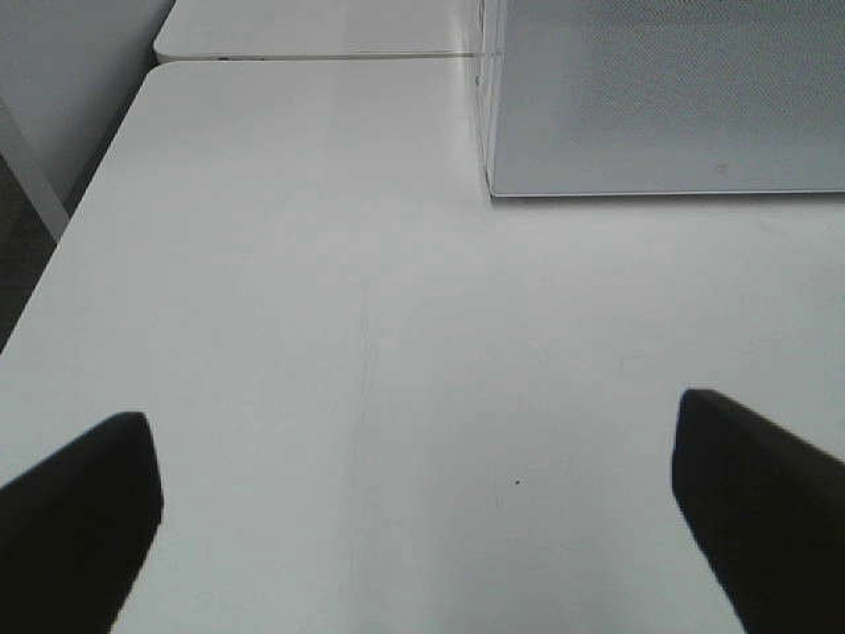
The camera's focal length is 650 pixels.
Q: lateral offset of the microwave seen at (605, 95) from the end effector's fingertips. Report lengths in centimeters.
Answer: 13.6 to the right
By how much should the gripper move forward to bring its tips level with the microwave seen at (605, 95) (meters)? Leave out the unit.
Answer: 0.376
